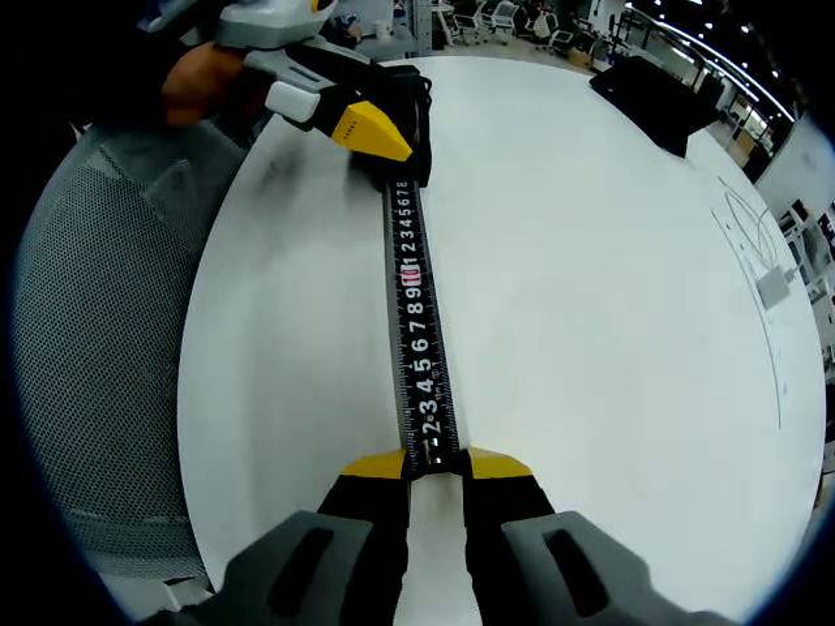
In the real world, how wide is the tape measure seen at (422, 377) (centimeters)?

2.5 cm

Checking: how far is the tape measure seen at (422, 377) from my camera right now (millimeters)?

127 mm

